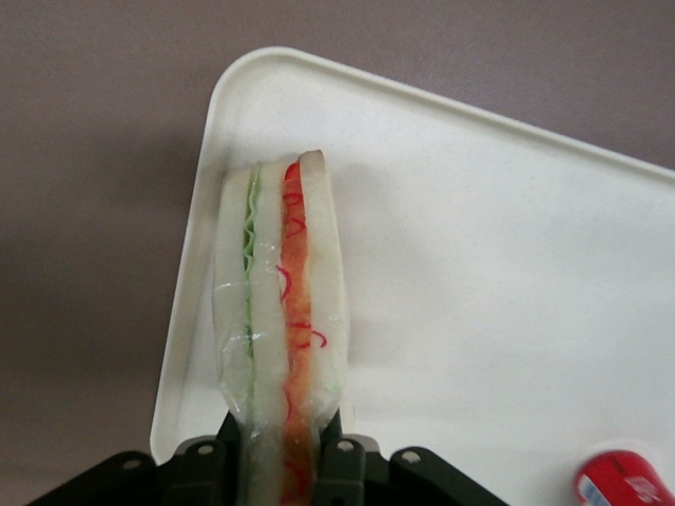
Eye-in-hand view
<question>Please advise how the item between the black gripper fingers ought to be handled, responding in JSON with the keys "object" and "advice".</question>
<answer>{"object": "wrapped sandwich", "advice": "Grip it gently and evenly from both sides so that the soft bread and filling are not crushed and the clear wrapping is not torn."}</answer>
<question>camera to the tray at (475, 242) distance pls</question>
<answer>21.9cm</answer>
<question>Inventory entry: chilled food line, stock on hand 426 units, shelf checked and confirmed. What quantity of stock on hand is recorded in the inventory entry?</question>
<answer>The entry records 426 units on hand.</answer>
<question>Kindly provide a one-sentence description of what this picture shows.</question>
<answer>A black gripper is positioned at a sandwich in clear wrapping on an off-white tray, with part of a red can visible at the lower right and a brownish surface beyond the tray.</answer>
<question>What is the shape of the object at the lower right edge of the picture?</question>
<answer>Cylindrical, with a rounded end</answer>
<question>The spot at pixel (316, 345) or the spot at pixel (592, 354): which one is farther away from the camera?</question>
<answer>the spot at pixel (592, 354)</answer>
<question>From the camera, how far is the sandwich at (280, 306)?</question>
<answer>14.0cm</answer>
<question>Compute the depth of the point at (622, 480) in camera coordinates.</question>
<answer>24.2cm</answer>
